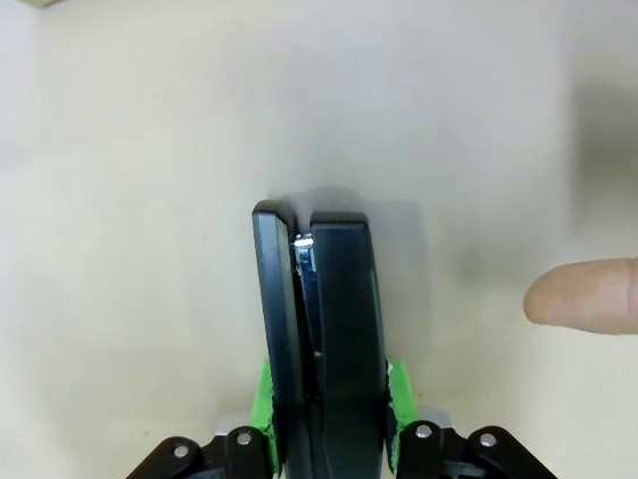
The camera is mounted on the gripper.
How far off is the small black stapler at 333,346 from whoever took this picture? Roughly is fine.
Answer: The depth is 0.12 metres.
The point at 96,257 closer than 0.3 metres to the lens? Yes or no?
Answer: Yes
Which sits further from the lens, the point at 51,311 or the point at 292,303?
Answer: The point at 51,311, I'd say.
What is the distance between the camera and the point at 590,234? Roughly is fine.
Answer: Its depth is about 0.14 metres.
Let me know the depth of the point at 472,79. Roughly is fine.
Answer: Depth: 0.14 metres.
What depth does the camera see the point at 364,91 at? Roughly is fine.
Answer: 0.14 metres, roughly.
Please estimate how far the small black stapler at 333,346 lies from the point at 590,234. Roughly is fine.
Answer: ~0.11 metres
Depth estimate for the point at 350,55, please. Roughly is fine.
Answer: Around 0.14 metres.
